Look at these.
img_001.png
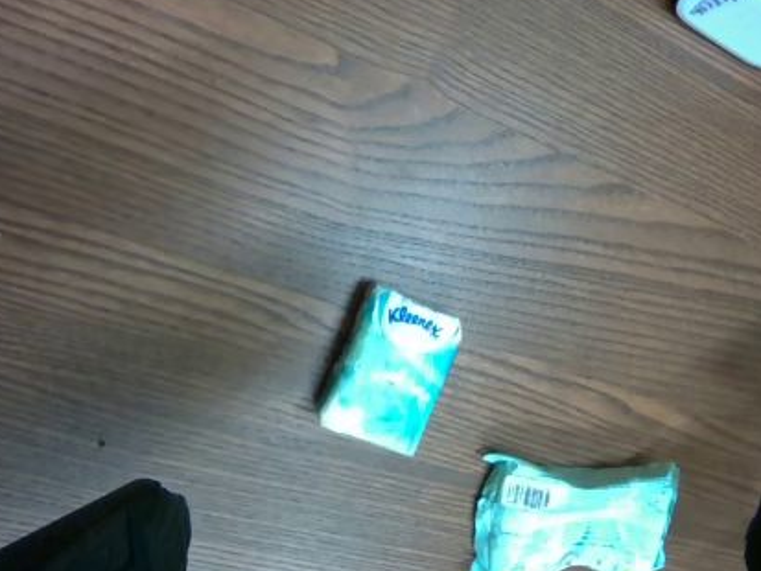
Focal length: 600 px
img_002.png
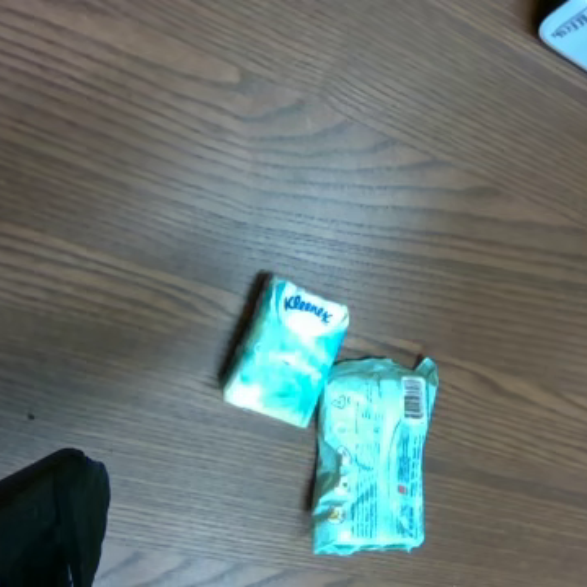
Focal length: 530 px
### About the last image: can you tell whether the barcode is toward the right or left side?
Right.

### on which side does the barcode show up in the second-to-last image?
Right.

